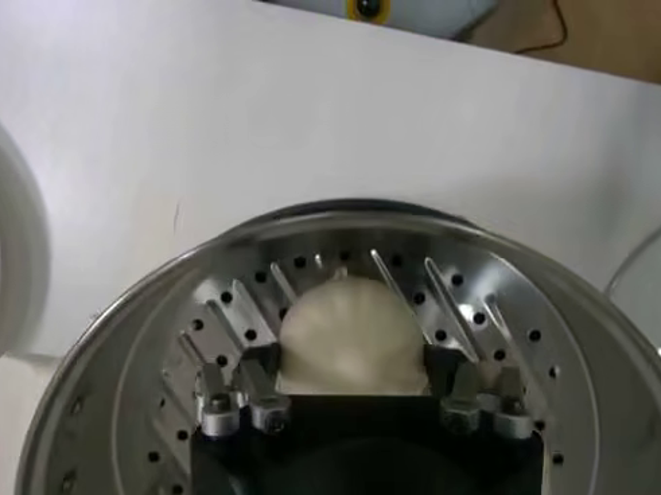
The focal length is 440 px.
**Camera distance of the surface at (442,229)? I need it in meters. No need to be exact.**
The camera is 0.17 m from the surface at (442,229).

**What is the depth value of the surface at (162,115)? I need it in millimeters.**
I'd say 373 mm.

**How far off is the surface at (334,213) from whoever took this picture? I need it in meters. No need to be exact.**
The camera is 0.19 m from the surface at (334,213).

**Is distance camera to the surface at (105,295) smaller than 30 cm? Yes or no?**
No.

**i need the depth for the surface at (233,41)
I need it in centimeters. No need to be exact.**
The depth is 36 cm.

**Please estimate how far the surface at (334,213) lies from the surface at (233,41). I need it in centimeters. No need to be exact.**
It comes to 25 cm.

